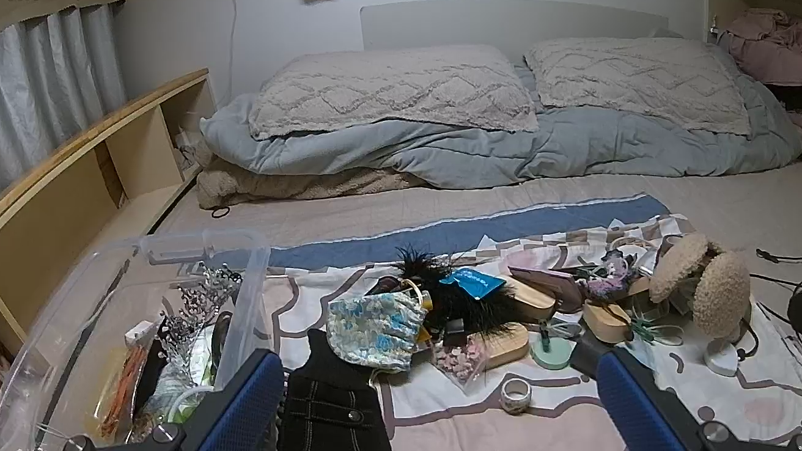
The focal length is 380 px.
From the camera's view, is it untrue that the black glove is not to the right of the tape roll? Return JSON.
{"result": "no"}
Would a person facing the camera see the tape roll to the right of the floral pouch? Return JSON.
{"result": "no"}
